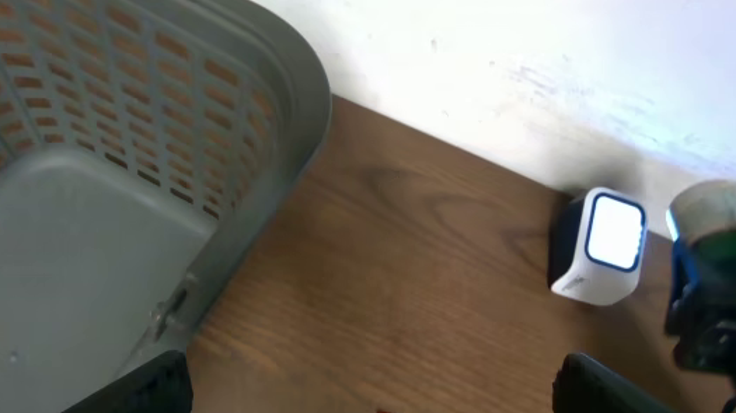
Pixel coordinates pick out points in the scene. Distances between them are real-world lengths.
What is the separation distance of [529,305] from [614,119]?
0.237m

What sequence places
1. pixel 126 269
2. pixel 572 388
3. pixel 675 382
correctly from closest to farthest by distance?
pixel 572 388, pixel 126 269, pixel 675 382

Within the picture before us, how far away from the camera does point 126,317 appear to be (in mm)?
430

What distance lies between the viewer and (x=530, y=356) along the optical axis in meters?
0.516

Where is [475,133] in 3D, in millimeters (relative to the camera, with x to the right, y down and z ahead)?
(142, -95, 599)

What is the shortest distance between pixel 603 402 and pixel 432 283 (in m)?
0.453

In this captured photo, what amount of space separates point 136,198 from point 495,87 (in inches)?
16.36

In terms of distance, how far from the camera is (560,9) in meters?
0.428

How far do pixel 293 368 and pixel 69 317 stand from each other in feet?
0.701

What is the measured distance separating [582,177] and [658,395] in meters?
0.283

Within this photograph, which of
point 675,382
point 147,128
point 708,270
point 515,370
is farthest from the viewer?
point 675,382

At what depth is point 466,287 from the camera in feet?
1.746

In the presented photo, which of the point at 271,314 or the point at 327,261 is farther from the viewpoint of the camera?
the point at 327,261

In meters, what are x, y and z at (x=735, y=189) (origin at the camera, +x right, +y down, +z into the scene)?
(0.302, -0.014, 0.369)

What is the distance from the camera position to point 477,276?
21.38 inches

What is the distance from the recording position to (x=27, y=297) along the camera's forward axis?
1.366 feet

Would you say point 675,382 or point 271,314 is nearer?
point 271,314

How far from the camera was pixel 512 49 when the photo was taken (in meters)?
0.480

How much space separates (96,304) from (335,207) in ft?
0.858

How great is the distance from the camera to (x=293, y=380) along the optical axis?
0.438m

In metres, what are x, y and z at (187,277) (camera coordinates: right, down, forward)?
(-0.085, 0.034, 0.212)

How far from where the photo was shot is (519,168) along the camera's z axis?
62.8 centimetres

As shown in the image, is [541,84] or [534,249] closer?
[541,84]
